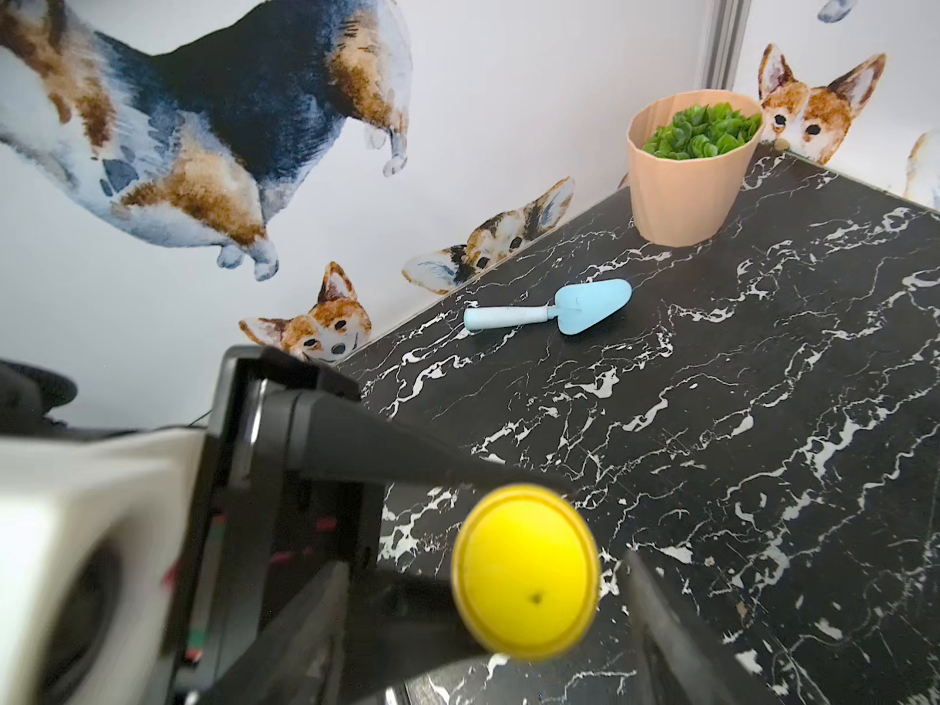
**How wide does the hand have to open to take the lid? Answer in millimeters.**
33 millimetres

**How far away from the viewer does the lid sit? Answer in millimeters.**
86 millimetres

